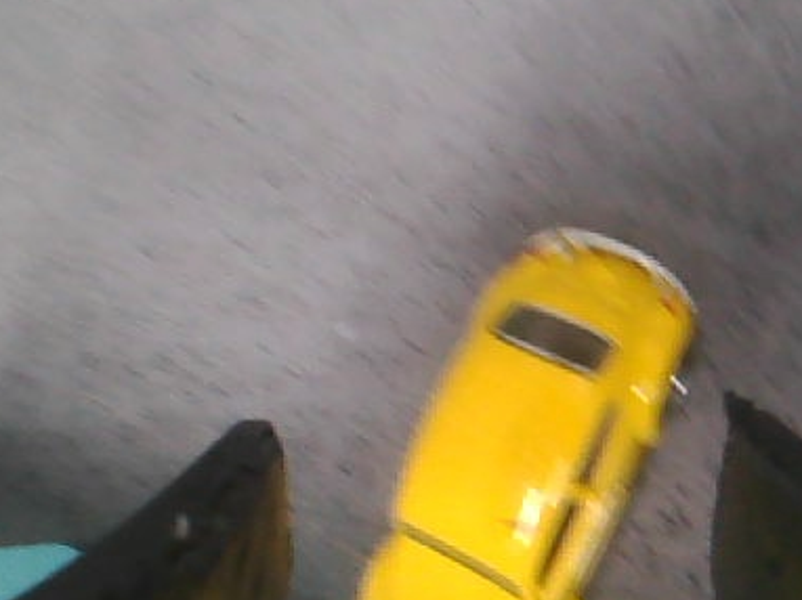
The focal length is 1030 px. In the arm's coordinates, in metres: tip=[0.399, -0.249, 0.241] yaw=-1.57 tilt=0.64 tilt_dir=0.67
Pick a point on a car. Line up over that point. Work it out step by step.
Car: pixel (542, 418)
Spot straight below the gripper: (702, 471)
Offset right in the picture ≈ -0.023 m
Offset up in the picture ≈ 0.011 m
Picture right, in the arm's axes = (cos(yaw), sin(yaw)) = (cos(-1.57), sin(-1.57)) = (0.001, -1.000)
Picture up, in the arm's axes = (-sin(yaw), cos(yaw)) = (1.000, 0.001)
Move = offset right × picture right + offset up × picture up = -0.023 × (0.001, -1.000) + 0.011 × (1.000, 0.001) = (0.011, 0.023) m
Goal = tip + move = (0.399, -0.249) + (0.011, 0.023) = (0.410, -0.226) m
Distance to move = √(0.011² + 0.023²) = 0.025 m
Lined up before the move (within 0.02 m)? 0.025 ≥ 0.02, so no
